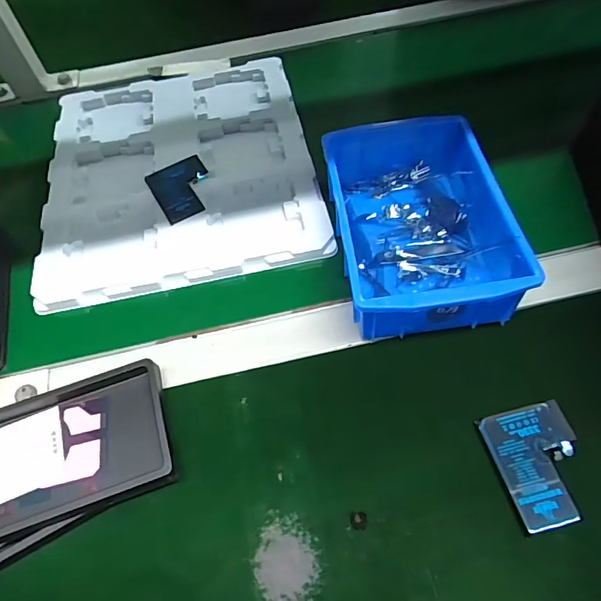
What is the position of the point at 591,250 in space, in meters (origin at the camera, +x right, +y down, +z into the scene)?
(0.257, -0.045, 0.416)

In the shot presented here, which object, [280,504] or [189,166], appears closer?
[280,504]

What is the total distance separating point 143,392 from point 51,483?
0.279 feet

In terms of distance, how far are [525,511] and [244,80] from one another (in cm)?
54.5

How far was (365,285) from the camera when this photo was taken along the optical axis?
0.408 m

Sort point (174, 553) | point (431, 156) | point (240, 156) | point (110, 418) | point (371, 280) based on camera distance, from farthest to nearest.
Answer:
1. point (240, 156)
2. point (431, 156)
3. point (371, 280)
4. point (110, 418)
5. point (174, 553)

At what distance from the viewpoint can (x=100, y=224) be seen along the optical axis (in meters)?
0.476

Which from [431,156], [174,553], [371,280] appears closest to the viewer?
[174,553]

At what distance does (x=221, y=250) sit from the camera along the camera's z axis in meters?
0.433

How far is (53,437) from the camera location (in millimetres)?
343

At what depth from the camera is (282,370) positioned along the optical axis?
0.370 m

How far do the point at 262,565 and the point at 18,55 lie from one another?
0.635 m

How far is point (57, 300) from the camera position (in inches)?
16.53

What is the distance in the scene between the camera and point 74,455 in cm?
33.5

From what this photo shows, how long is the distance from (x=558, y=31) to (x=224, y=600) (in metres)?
0.723

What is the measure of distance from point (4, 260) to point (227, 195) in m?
0.213

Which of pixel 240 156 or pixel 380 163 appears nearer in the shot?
pixel 380 163

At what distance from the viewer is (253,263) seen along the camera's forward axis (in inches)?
16.91

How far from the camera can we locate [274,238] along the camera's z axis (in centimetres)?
44.3

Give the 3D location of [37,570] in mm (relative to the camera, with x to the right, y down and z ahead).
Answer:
(-172, 176, 307)

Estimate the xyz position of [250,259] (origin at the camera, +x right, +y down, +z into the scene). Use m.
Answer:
(-0.045, -0.037, 0.427)

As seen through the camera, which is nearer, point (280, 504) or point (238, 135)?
point (280, 504)

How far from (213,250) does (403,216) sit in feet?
0.588
